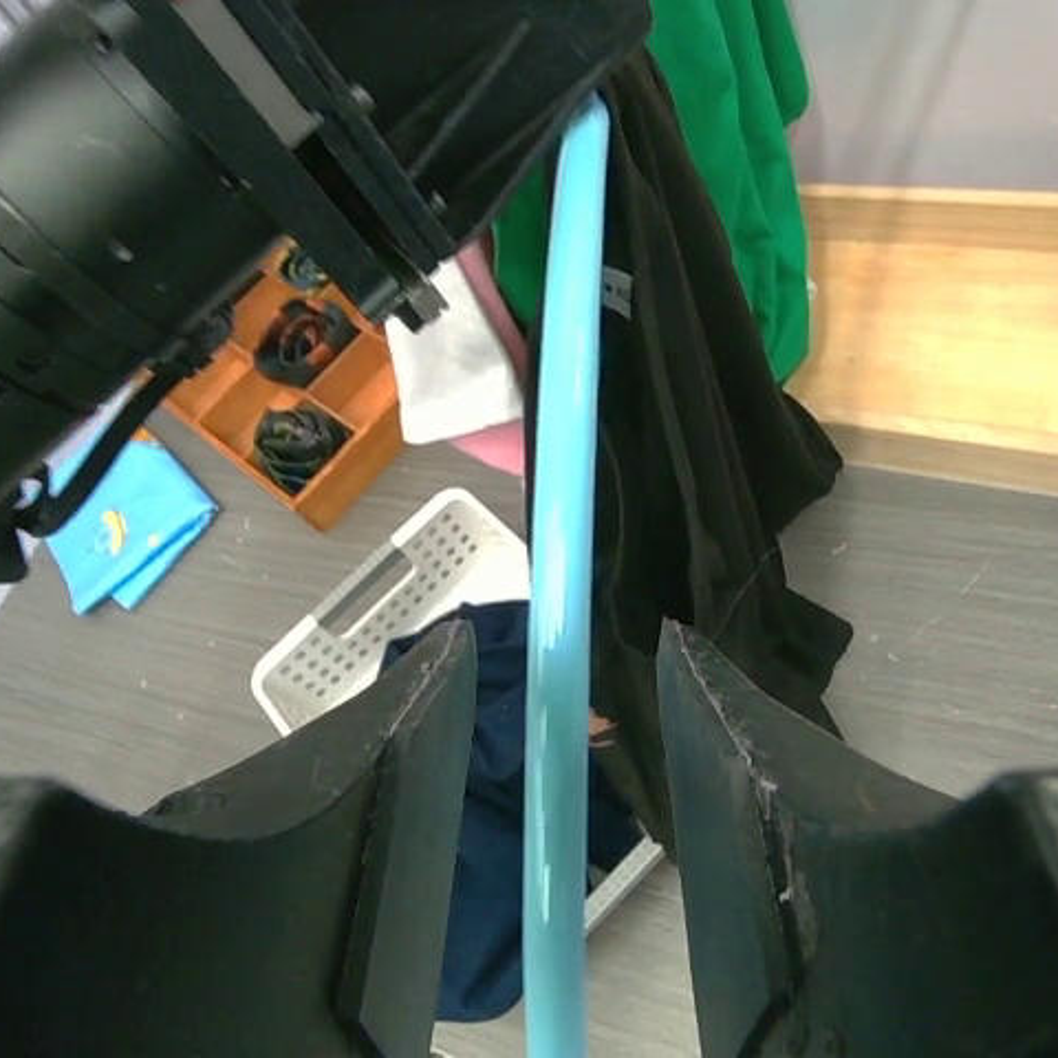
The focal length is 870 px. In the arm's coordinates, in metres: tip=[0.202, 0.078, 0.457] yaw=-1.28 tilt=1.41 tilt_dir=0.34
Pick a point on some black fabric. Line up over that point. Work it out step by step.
Black fabric: pixel (483, 970)
Where the gripper would land: (584, 670)
Error right in the image ~ -0.152 m
Error up in the image ~ -0.027 m
Image right, in the arm's axes = (cos(yaw), sin(yaw)) = (cos(-1.28), sin(-1.28)) = (0.287, -0.958)
Image up, in the arm's axes = (-sin(yaw), cos(yaw)) = (0.958, 0.287)
Move = error right * image right + error up * image up = -0.152 * (0.287, -0.958) + (-0.027) * (0.958, 0.287) = (-0.069, 0.138) m
Goal = tip + move = (0.202, 0.078) + (-0.069, 0.138) = (0.133, 0.216) m
Length of the move = sqrt((-0.069)**2 + 0.138**2) = 0.154 m
Already lined up (within 0.02 m)? 0.154 >= 0.02, so no
